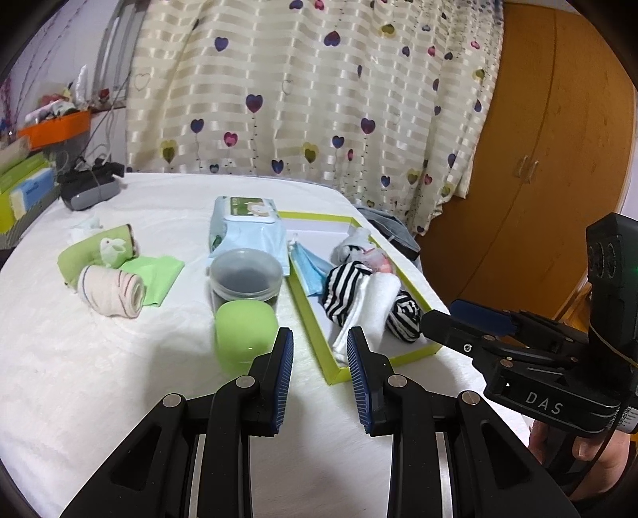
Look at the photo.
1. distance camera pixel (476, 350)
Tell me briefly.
110 mm or so.
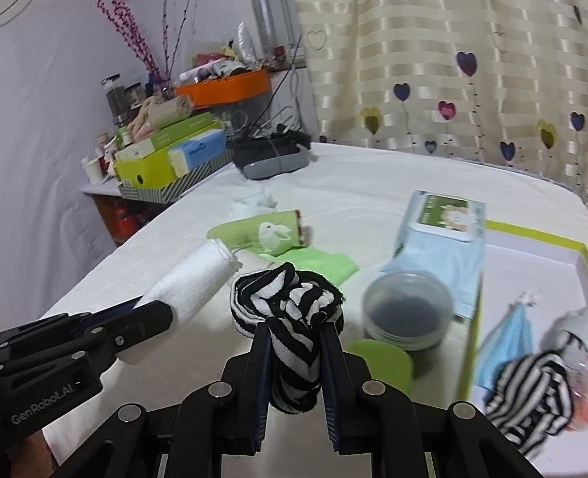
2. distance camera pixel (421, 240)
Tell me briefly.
243 mm or so.
